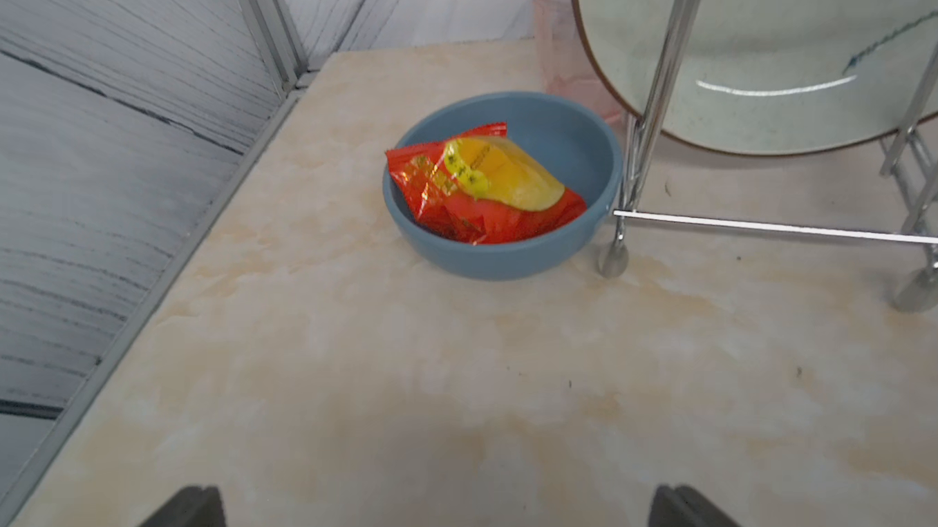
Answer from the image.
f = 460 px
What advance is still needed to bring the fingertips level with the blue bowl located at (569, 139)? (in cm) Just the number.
17.8

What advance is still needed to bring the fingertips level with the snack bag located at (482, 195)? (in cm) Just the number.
13.8

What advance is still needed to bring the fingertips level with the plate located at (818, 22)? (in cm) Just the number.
12.8

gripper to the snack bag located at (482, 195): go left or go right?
right

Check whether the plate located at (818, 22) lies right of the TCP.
Yes

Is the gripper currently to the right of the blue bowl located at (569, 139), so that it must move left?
No

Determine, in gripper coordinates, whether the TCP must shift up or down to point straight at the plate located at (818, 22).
up

